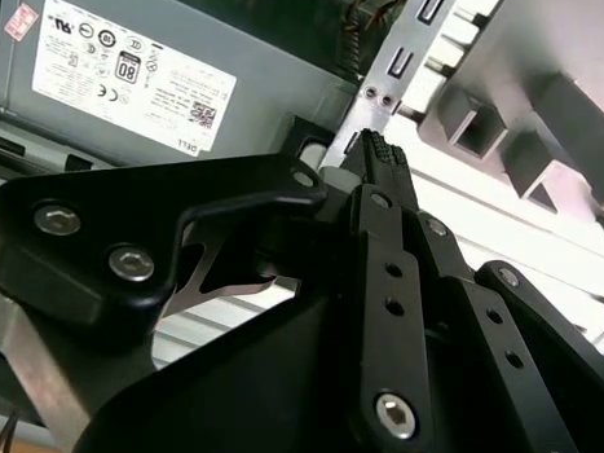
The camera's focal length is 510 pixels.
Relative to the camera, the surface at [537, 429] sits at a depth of 6.9 centimetres.
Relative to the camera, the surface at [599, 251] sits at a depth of 42.8 centimetres.
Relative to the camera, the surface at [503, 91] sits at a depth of 35.0 centimetres.
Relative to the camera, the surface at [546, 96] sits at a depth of 34.3 centimetres.
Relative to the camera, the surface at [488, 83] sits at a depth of 34.8 centimetres.
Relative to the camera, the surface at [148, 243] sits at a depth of 8.0 centimetres.
